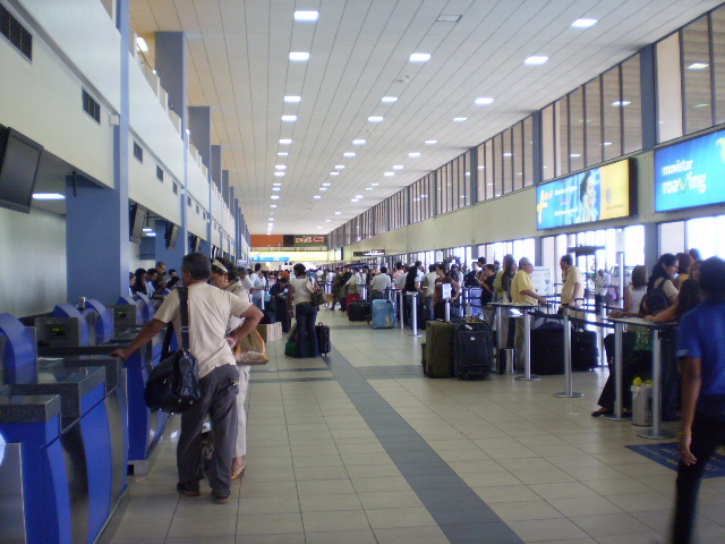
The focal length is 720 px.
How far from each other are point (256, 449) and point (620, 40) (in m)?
10.6

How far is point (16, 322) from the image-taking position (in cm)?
406

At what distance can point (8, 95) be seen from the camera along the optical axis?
482cm

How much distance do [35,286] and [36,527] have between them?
10.4m

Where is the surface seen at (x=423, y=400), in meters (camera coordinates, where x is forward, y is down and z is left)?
(8.12, 1.45, -0.68)

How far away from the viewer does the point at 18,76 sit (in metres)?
5.07

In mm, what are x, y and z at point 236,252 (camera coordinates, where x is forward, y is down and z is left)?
(40844, -1122, 7152)

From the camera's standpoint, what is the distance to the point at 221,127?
2100cm

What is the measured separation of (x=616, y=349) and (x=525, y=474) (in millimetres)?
2362

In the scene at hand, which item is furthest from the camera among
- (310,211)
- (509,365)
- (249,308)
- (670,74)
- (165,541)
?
(310,211)

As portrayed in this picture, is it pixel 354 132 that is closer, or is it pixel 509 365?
pixel 509 365

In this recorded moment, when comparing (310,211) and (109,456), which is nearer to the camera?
(109,456)

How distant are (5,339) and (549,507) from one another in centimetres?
331

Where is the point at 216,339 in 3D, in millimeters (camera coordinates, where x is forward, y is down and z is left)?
(4629, 433, 934)

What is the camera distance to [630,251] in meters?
14.4

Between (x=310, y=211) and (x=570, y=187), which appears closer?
(x=570, y=187)

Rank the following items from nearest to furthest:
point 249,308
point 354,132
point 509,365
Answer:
point 249,308, point 509,365, point 354,132

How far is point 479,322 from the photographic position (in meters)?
9.69

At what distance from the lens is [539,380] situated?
9.48m

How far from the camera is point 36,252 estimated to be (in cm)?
1248

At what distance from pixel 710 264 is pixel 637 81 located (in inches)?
472

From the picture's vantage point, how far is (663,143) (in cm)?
1304

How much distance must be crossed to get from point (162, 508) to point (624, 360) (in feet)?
15.5
